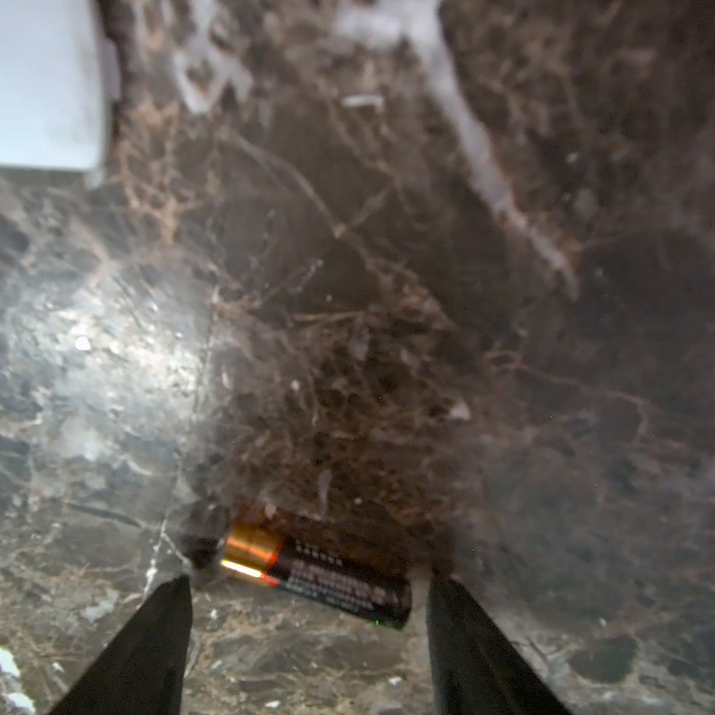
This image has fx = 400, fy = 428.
Q1. how about the battery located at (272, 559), up or down from the gripper axis in the gripper cam?
A. down
B. up
A1. B

Q2. How far from the camera would you say the battery is?
A. 33 cm
B. 17 cm
C. 8 cm
A2. C

